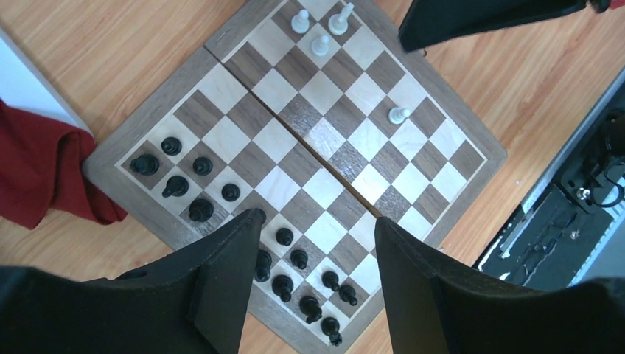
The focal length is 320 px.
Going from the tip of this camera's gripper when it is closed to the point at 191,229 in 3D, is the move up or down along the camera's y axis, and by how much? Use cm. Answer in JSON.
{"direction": "down", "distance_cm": 2.4}

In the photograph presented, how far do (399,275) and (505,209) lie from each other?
330 mm

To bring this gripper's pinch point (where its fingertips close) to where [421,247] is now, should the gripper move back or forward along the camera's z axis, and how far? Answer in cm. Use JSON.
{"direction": "back", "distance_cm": 4.8}

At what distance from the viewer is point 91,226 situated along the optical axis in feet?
0.920

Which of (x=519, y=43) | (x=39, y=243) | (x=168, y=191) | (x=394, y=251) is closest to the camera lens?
(x=394, y=251)

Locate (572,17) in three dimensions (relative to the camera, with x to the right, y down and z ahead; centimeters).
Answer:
(30.2, -19.4, 37.4)

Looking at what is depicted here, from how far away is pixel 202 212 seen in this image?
0.863ft

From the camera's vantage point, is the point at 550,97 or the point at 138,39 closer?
the point at 138,39

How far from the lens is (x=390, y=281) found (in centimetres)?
11.5

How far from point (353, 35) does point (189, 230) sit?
0.752 ft

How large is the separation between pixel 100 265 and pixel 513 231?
0.436 m

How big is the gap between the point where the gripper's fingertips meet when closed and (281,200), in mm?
142

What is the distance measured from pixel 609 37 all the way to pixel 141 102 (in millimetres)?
529

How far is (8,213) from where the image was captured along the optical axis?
244 millimetres

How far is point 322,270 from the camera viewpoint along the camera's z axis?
0.300m

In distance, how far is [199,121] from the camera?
26.9 cm

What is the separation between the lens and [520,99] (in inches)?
14.40

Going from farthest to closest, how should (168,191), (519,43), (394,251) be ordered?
1. (519,43)
2. (168,191)
3. (394,251)

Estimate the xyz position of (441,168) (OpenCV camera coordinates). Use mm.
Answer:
(124, -12, 320)

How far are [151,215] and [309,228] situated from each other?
136 mm

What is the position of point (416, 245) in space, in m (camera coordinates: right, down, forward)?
(0.032, 0.021, 0.103)

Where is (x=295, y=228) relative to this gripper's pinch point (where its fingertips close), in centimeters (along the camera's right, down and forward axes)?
(-2.0, 2.5, 14.3)

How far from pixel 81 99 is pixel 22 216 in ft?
0.346

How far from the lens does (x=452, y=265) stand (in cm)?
8.7

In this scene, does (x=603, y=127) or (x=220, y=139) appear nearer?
(x=220, y=139)

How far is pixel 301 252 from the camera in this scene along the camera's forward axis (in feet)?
0.951

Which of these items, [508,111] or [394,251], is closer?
[394,251]
